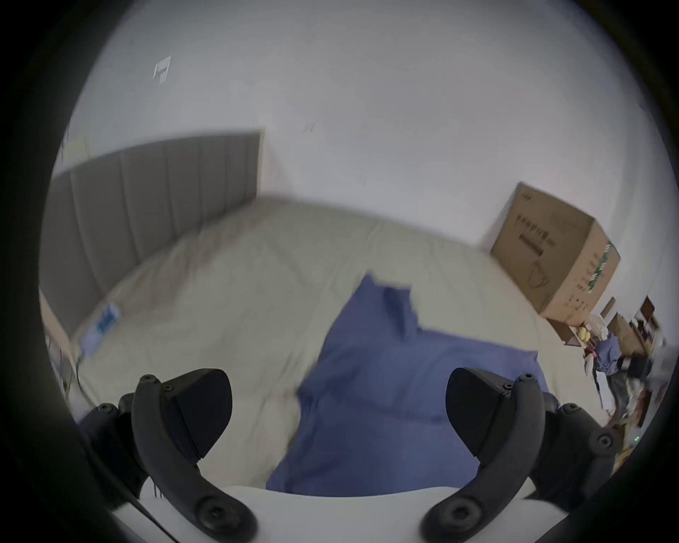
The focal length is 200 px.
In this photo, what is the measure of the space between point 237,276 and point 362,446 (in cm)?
45.8

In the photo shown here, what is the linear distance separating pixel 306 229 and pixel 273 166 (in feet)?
1.822

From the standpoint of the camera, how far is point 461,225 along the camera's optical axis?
103.8 centimetres

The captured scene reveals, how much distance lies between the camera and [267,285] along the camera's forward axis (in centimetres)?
46.9

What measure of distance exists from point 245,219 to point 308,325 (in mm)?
595

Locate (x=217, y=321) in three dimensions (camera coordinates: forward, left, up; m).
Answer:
(0.353, 0.250, -0.101)

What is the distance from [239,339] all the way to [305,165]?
0.967 meters

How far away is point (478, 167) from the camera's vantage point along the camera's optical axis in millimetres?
834

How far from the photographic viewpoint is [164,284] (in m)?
0.388

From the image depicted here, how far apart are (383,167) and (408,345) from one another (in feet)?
2.953

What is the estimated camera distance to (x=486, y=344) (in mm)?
414

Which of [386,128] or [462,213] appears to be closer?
[386,128]

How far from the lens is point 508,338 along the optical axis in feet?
1.456

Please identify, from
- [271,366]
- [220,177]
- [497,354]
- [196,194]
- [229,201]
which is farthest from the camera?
[229,201]

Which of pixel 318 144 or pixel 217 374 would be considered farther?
pixel 318 144

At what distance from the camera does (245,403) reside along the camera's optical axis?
24.4 centimetres

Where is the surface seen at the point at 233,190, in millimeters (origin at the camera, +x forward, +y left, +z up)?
(805, 497, 383)

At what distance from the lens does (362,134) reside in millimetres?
863

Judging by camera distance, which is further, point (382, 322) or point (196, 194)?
point (196, 194)

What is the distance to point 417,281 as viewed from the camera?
1.978 feet

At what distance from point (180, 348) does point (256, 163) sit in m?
0.999

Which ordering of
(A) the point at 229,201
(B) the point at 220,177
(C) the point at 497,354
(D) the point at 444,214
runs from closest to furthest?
(C) the point at 497,354 < (B) the point at 220,177 < (A) the point at 229,201 < (D) the point at 444,214

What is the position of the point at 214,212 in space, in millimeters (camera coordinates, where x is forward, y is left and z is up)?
(717, 528, 252)
